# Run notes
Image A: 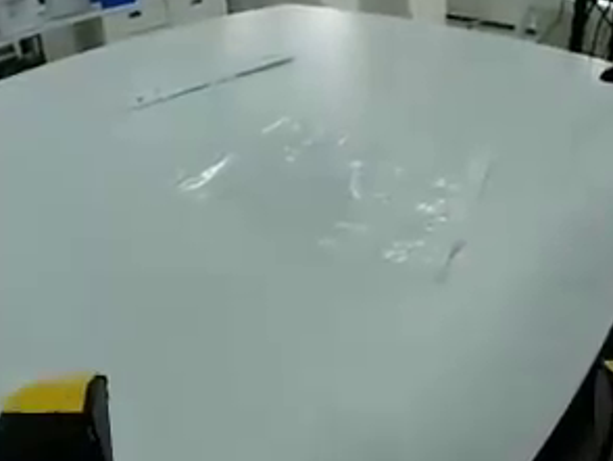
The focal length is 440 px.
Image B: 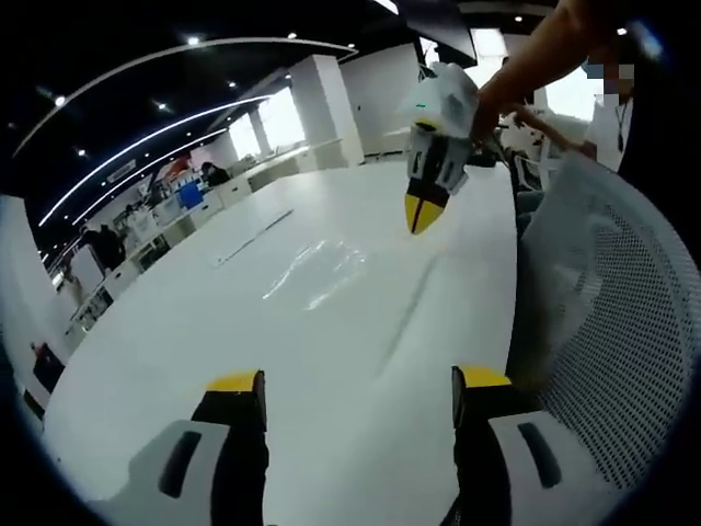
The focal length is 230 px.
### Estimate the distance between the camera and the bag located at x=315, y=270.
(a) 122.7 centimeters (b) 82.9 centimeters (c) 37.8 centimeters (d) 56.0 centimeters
(c) 37.8 centimeters

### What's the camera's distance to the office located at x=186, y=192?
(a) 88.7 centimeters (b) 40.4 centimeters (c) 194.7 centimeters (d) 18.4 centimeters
(c) 194.7 centimeters

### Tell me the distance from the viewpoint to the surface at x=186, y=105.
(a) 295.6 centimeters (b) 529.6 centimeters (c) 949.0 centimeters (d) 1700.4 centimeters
(a) 295.6 centimeters

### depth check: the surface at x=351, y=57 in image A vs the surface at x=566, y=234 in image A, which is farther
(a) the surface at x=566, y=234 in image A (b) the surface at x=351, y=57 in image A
(b) the surface at x=351, y=57 in image A

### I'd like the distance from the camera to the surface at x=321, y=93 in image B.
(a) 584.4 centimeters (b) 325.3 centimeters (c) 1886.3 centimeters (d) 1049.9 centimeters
(b) 325.3 centimeters

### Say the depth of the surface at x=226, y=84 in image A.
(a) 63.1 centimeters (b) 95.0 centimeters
(a) 63.1 centimeters

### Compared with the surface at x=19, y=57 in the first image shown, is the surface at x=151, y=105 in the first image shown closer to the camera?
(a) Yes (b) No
(a) Yes

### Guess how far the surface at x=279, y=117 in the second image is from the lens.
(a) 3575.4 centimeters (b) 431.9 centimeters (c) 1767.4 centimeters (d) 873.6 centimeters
(b) 431.9 centimeters

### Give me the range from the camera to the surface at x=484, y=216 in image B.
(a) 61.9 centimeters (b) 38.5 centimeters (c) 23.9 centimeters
(b) 38.5 centimeters

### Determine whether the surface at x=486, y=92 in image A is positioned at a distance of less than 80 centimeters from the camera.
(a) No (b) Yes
(b) Yes

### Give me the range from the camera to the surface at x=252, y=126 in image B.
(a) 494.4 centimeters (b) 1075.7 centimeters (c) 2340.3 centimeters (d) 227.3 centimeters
(a) 494.4 centimeters

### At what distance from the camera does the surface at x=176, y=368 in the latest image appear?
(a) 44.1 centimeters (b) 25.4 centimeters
(b) 25.4 centimeters

